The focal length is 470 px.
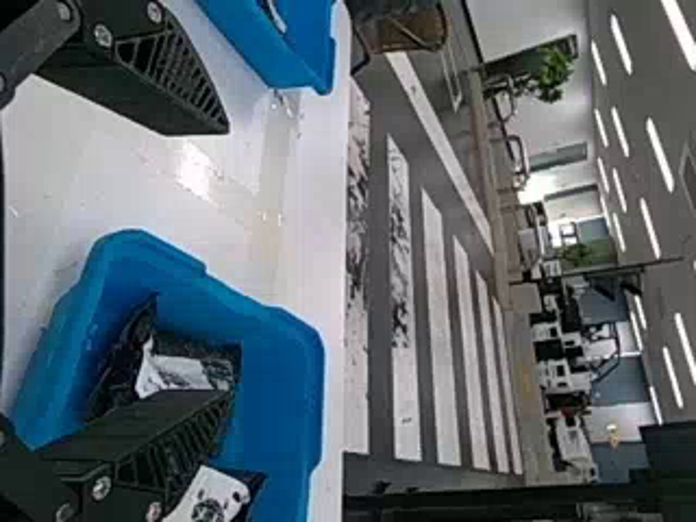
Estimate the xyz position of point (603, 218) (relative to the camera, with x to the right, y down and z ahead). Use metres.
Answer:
(5.072, -0.843, 8.853)

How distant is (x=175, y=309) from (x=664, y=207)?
8.025m

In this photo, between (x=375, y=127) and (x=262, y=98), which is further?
(x=375, y=127)

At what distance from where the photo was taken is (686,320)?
6725 millimetres

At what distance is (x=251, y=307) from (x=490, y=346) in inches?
213.59

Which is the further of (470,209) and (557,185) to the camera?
(557,185)

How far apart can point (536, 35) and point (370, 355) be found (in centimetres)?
852.7

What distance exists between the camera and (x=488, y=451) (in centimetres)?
435.0

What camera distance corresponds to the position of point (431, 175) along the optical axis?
4.450 meters

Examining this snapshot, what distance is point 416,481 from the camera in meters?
2.709

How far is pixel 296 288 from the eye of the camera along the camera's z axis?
58.3 cm

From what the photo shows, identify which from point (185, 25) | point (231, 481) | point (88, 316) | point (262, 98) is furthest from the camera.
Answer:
point (262, 98)

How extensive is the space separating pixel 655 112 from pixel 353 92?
5.404 m

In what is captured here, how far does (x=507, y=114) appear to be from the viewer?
8.943 m

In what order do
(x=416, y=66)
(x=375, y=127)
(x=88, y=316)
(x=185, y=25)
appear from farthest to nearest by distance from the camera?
1. (x=416, y=66)
2. (x=375, y=127)
3. (x=185, y=25)
4. (x=88, y=316)

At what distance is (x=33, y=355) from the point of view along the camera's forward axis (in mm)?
301

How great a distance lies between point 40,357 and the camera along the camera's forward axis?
29.2 cm

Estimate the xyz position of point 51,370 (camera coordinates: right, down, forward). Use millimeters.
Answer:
(-152, 57, 261)

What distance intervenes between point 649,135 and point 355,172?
603.2 centimetres

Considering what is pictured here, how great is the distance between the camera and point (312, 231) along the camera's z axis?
645 millimetres

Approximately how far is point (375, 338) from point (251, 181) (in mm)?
2122

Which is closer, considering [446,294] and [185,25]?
[185,25]

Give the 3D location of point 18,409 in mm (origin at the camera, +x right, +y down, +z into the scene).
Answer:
(-174, 79, 270)
